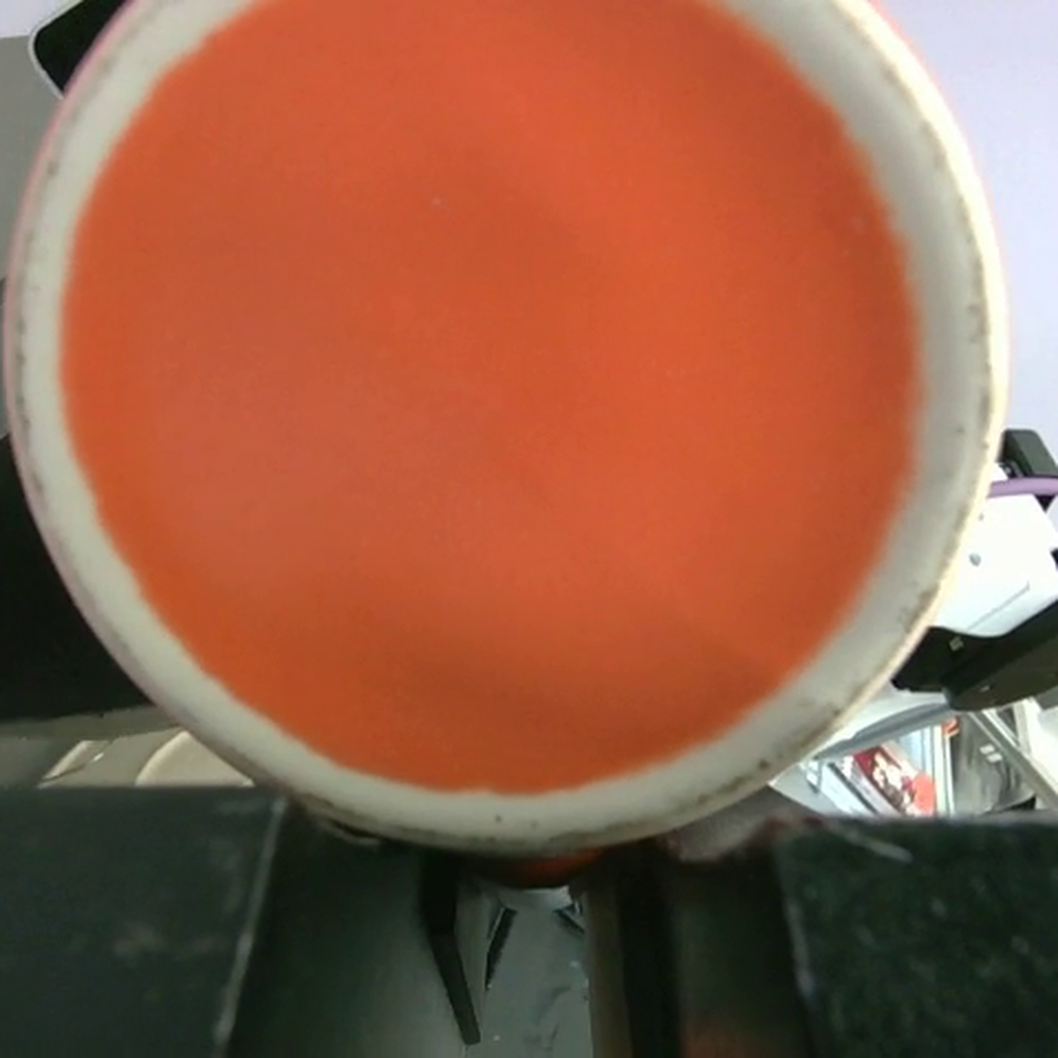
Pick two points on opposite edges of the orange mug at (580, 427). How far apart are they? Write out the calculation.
Actual size ≈ 8.7 cm
Edge pixels: (12, 427), (999, 427)
Apparent size = 999 − 12 = 987 px
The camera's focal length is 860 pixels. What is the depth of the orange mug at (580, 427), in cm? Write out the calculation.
Distance from the camera = focal length × actual size ÷ apparent size = 860 × 8.7 ÷ 987 = 7.6 cm
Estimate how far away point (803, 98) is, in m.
0.07
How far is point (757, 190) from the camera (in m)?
0.07
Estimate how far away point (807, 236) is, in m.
0.07
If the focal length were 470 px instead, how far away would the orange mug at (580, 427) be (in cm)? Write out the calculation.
Distance from the camera = focal length × actual size ÷ apparent size = 470 × 8.7 ÷ 987 = 4.1 cm
